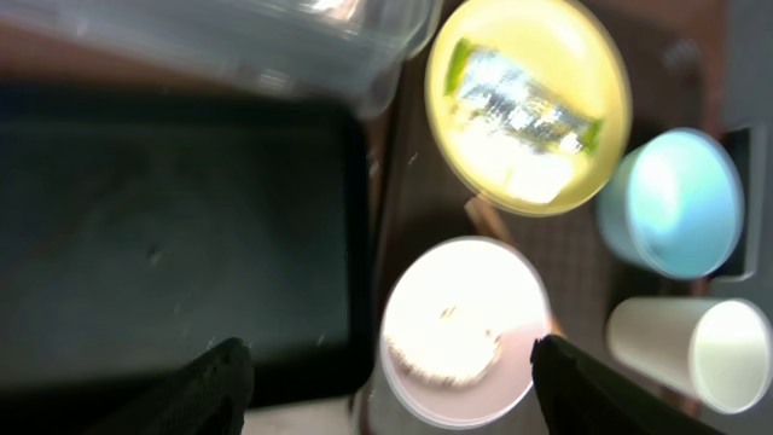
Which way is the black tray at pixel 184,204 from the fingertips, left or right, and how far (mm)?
Left 133 mm.
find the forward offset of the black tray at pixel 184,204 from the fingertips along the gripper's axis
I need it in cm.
About 16.1 cm.
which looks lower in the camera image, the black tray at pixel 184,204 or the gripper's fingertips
The gripper's fingertips.
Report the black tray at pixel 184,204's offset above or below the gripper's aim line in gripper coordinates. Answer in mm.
Down 32 mm.
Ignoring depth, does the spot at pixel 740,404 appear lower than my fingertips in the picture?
Yes.
